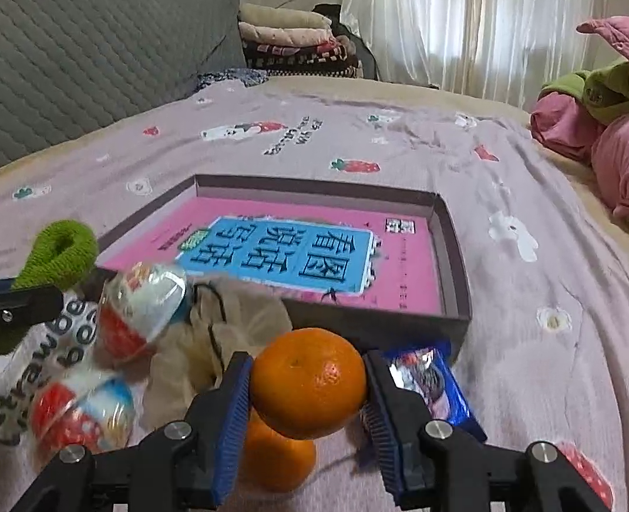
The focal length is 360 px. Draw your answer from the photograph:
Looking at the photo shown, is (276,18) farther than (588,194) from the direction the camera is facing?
Yes

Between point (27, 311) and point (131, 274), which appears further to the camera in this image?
point (131, 274)

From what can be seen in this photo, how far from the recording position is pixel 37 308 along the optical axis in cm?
13.4

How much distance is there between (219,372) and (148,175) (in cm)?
41.2

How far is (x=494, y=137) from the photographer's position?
72.5cm

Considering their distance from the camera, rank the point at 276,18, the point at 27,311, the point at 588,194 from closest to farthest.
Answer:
the point at 27,311, the point at 588,194, the point at 276,18

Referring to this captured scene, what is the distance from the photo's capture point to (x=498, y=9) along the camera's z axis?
1993 millimetres

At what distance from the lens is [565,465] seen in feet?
0.176

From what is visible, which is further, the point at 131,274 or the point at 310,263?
the point at 310,263

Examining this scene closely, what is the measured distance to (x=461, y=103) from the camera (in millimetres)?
1207

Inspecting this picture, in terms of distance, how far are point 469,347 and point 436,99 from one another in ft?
4.123

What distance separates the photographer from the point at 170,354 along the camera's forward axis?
0.606 ft

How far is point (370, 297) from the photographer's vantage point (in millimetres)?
267

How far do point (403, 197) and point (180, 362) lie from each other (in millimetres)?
306

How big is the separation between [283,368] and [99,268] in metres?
0.210

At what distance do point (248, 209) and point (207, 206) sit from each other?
52mm

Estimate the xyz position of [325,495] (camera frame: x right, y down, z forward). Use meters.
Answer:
(0.006, 0.116, 0.147)

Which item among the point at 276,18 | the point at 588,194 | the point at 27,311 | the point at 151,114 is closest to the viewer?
the point at 27,311

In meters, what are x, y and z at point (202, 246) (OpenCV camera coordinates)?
(-0.107, -0.010, 0.336)

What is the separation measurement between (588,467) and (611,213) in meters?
0.539

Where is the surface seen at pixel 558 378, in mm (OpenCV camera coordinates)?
(173, 85, 201)

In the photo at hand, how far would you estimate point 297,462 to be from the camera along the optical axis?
144mm

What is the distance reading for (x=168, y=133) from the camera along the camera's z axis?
667mm
